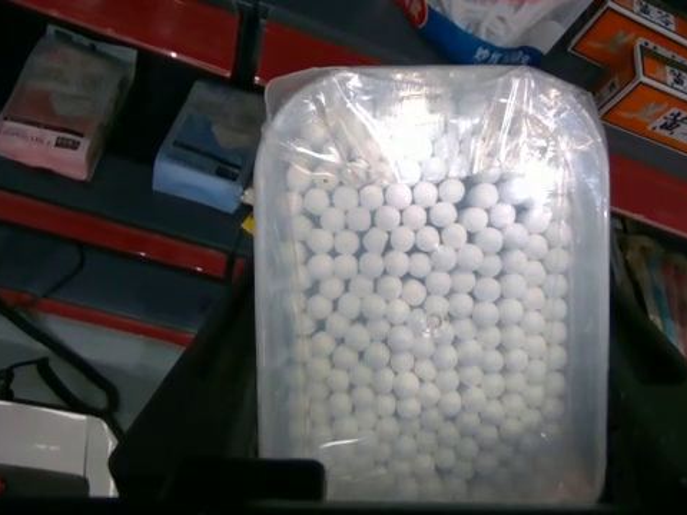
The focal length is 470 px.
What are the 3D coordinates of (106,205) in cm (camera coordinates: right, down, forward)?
(-32.3, -7.1, 66.8)

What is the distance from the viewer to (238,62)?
0.314 metres

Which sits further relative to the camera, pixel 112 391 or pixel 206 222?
pixel 112 391

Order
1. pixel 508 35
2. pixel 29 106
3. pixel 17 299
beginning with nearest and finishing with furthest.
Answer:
pixel 508 35 → pixel 29 106 → pixel 17 299

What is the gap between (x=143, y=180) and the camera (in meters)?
0.688

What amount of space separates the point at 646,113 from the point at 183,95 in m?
0.645

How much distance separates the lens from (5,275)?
3.257ft

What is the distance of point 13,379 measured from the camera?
1012mm

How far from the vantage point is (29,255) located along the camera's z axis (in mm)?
1010

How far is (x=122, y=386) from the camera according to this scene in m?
1.044

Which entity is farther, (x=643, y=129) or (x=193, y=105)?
(x=193, y=105)

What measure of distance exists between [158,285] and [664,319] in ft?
3.286

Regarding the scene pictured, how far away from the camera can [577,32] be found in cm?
33.9

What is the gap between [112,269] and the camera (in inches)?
40.94

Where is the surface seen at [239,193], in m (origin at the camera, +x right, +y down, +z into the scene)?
(-0.146, -0.090, 0.678)

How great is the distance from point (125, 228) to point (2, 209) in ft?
0.518

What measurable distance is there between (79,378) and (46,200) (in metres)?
0.536

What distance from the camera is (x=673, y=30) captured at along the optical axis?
12.75 inches

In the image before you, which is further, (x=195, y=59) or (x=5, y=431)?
(x=5, y=431)

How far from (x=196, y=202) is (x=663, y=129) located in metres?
0.576

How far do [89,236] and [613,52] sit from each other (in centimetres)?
66.3

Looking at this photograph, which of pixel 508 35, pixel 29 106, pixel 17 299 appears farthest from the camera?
pixel 17 299

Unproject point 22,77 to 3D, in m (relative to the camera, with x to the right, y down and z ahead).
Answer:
(-0.432, -0.243, 0.667)
